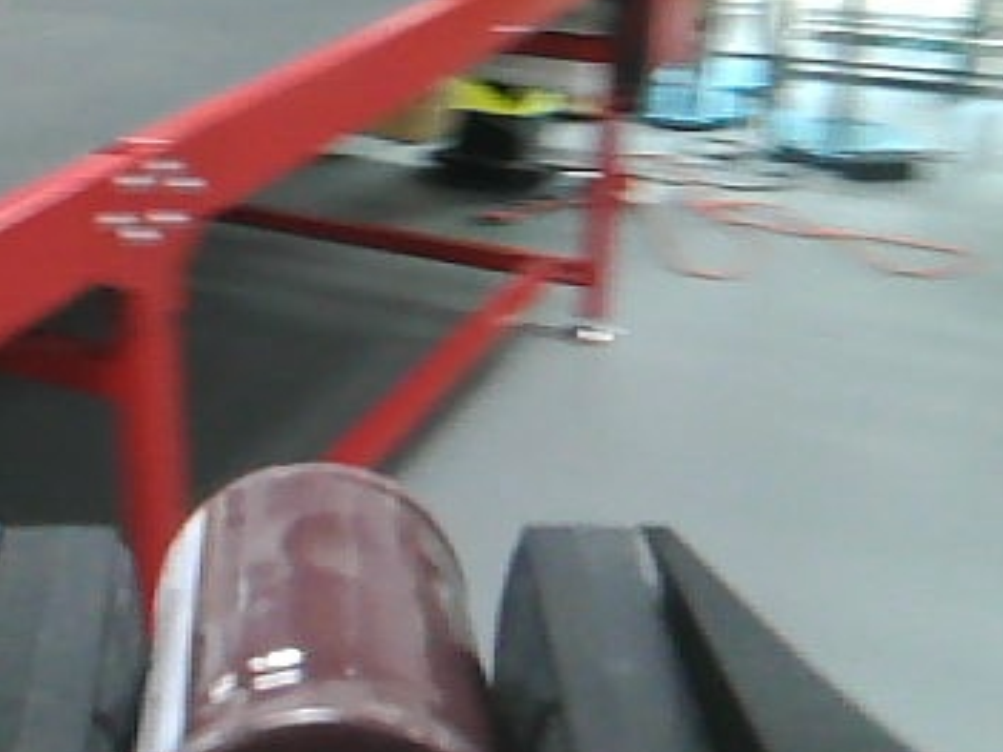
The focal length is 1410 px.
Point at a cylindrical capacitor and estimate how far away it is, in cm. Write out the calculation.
Location: (335, 676)
Edges: (141, 720), (492, 720)
Apparent span = 492 - 141 = 351 px
Physical span ≈ 2.5 cm
Distance from the camera = focal length × physical span / apparent span = 1410 × 2.5 / 351 = 10.0 cm
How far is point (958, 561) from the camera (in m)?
1.78
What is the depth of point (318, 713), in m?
0.10
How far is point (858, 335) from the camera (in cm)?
231.5
